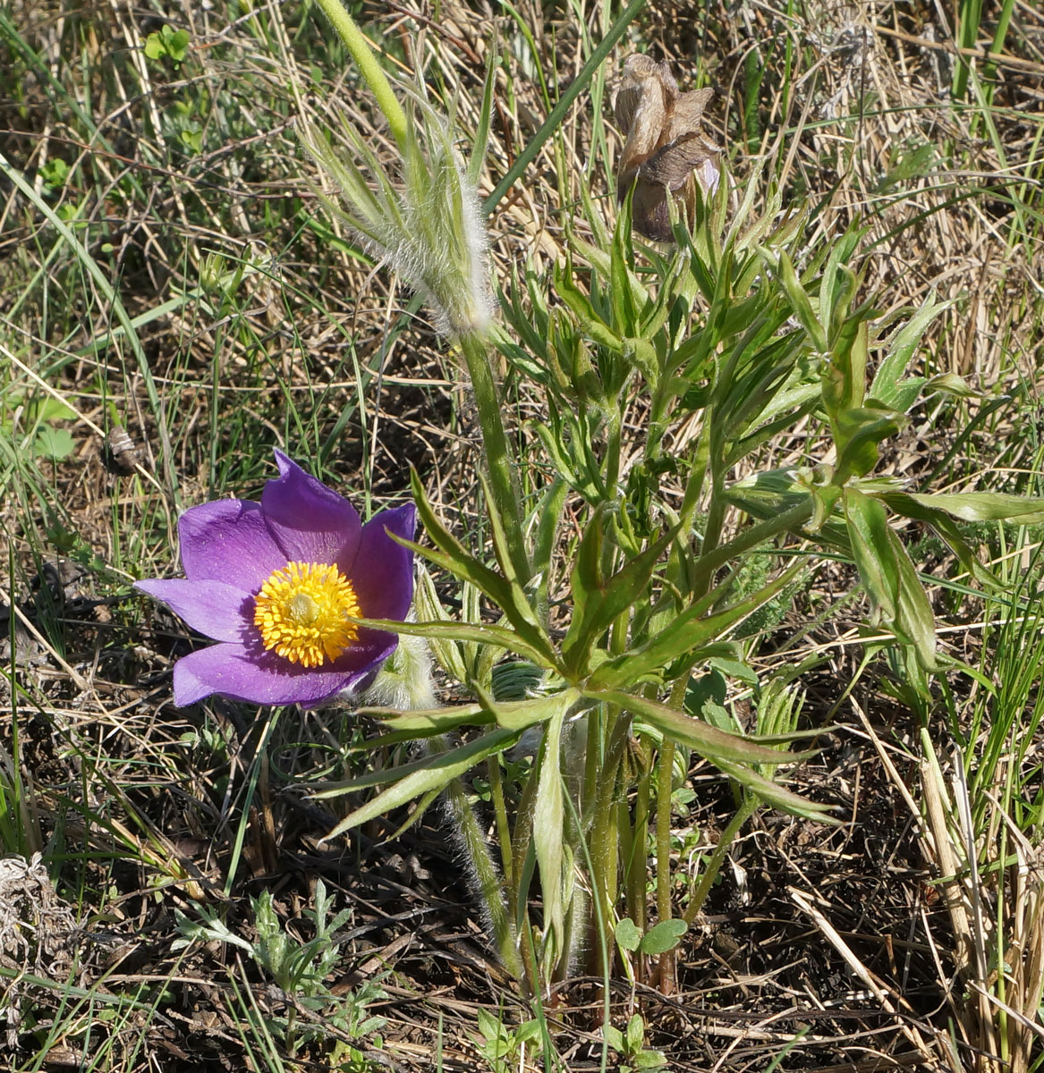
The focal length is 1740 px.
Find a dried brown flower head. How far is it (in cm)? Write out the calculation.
Pixel: (663, 145)
Endpoints: (652, 59), (669, 237)
Size in the image = √((669 − 652)² + (237 − 59)²) = 179 px
True size ≈ 4.1 cm
Distance = focal length × true size ÷ size in the image = 1740 × 4.1 ÷ 179 = 39.9 cm
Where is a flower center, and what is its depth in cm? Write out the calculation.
Pixel: (306, 612)
Endpoints: (267, 580), (348, 645)
Size in the image = √((348 − 267)² + (645 − 580)²) = 104 px
True size ≈ 2.5 cm
Distance = focal length × true size ÷ size in the image = 1740 × 2.5 ÷ 104 = 41.8 cm
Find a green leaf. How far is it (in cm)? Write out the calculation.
Pixel: (697, 731)
Endpoints: (588, 693), (804, 757)
Size in the image = √((804 − 588)² + (757 − 693)²) = 225 px
True size ≈ 4.5 cm
Distance = focal length × true size ÷ size in the image = 1740 × 4.5 ÷ 225 = 34.8 cm
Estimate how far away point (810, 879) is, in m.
0.471
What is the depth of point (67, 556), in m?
0.540
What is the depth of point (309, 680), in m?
0.410
